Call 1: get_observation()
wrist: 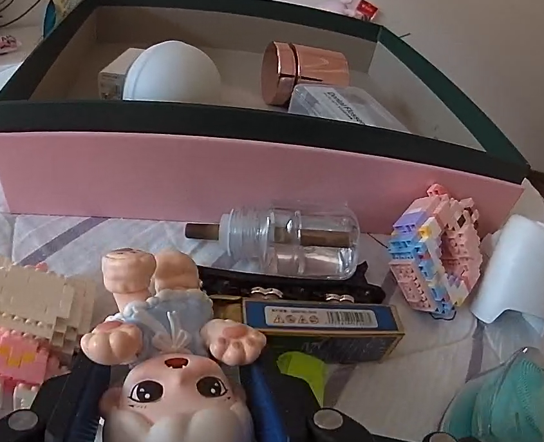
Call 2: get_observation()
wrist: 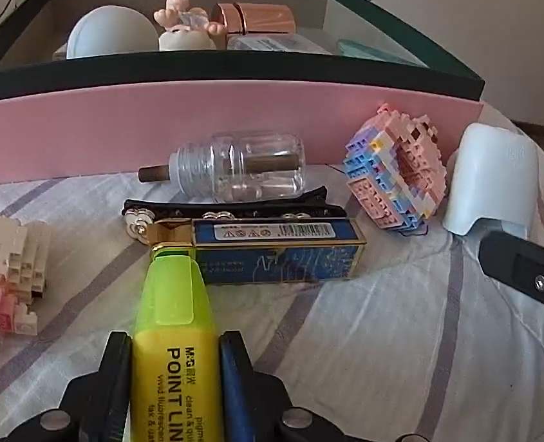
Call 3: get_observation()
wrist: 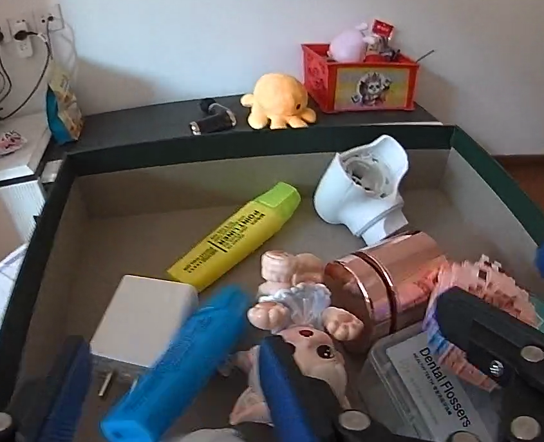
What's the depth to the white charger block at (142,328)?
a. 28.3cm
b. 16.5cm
b

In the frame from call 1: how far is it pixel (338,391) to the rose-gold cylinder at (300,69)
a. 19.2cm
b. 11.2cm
a

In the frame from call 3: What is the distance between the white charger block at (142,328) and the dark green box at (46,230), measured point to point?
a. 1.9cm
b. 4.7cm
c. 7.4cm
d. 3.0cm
c

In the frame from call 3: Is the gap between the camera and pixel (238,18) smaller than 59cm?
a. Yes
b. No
b

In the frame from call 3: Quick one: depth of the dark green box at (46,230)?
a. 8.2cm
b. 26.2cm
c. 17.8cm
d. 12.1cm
c

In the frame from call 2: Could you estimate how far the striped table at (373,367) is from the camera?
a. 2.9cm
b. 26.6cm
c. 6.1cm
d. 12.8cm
d

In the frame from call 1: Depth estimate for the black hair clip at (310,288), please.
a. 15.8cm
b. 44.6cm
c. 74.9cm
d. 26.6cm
a

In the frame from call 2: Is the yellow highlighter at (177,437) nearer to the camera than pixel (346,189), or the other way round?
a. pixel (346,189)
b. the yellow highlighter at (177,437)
b

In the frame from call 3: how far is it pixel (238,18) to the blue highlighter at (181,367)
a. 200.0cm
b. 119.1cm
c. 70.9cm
b

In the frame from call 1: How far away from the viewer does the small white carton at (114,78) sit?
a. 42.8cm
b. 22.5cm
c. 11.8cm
b

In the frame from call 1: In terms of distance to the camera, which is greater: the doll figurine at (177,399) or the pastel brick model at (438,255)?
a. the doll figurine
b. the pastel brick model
b

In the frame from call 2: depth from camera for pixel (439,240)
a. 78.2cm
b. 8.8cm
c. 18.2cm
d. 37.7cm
c

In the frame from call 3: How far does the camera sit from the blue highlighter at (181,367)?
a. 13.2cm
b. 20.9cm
a

